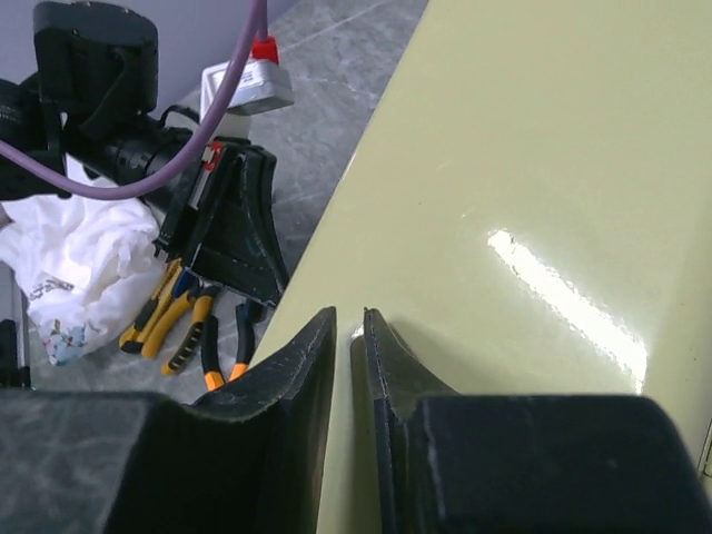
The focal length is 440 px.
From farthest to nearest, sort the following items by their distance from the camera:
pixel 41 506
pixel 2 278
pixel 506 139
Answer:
pixel 2 278
pixel 506 139
pixel 41 506

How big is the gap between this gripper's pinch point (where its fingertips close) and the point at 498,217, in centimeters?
6.2

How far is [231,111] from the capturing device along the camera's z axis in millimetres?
300

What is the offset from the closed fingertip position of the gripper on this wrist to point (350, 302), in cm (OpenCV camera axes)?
(0.0, -0.5, 1.3)

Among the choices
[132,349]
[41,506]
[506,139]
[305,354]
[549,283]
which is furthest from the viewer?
[132,349]

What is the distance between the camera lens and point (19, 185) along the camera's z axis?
29.1 centimetres

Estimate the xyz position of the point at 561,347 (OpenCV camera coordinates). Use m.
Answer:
(0.058, 0.024, 0.128)

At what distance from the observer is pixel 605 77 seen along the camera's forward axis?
15.2 centimetres

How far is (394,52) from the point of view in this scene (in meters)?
0.469

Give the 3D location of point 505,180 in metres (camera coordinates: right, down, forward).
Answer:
(0.050, -0.030, 0.154)

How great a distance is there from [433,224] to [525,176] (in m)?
0.036

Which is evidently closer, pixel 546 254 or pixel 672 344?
pixel 672 344

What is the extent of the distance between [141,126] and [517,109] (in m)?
0.269

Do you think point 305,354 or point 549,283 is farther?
point 549,283

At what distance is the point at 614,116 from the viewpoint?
14.6 cm

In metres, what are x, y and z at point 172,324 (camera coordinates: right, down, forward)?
(-0.200, 0.062, 0.453)

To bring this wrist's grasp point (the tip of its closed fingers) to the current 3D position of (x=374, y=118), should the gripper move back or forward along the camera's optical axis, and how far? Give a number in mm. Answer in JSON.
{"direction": "forward", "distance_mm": 40}

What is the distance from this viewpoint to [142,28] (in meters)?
0.278

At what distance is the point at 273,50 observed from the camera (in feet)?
0.920

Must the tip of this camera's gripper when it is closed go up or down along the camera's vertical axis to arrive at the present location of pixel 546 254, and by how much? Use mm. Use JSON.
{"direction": "up", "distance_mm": 22}

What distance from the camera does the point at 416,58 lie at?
192 mm

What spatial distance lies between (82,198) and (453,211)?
541 millimetres

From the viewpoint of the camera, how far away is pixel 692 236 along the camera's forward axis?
124 mm

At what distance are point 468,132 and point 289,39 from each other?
47.4 cm

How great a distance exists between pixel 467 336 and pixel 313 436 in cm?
6.6

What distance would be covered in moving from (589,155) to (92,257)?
525mm
